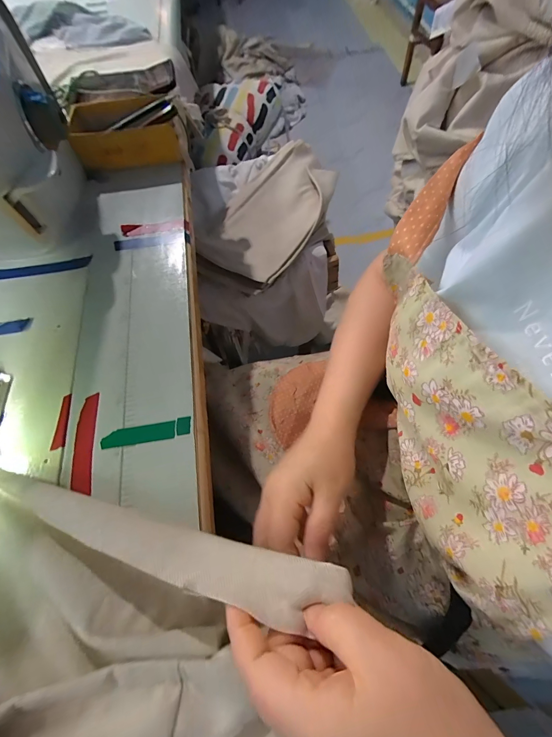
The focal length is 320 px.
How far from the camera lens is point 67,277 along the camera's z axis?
39.0cm

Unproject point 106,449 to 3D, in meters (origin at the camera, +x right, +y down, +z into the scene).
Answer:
(-0.154, 0.072, 0.301)

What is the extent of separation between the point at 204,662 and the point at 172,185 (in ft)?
1.692

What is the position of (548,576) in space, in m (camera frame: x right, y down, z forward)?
(0.126, 0.095, 0.148)

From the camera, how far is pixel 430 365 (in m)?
0.216

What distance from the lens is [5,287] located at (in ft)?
1.265

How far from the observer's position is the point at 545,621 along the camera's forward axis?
153 mm

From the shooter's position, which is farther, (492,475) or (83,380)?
(83,380)

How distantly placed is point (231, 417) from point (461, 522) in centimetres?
31.2

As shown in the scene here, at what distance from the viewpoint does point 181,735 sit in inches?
7.40

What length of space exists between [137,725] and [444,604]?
9.46 inches

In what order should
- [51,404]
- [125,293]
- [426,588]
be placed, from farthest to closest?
[125,293]
[51,404]
[426,588]

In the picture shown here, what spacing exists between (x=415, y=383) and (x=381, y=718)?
0.565 feet

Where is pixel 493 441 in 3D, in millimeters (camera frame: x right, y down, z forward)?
(129, 43, 188)

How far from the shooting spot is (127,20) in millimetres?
731

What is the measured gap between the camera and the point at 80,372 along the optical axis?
1.107 ft

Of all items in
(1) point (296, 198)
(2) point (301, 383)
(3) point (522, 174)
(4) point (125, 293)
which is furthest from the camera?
(1) point (296, 198)

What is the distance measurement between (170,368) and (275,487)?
0.292 meters

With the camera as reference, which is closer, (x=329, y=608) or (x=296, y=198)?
(x=329, y=608)

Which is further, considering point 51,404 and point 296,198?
point 296,198

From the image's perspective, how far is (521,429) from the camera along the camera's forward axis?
166 millimetres

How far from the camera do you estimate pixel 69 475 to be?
293mm

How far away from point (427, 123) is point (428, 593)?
0.700 meters
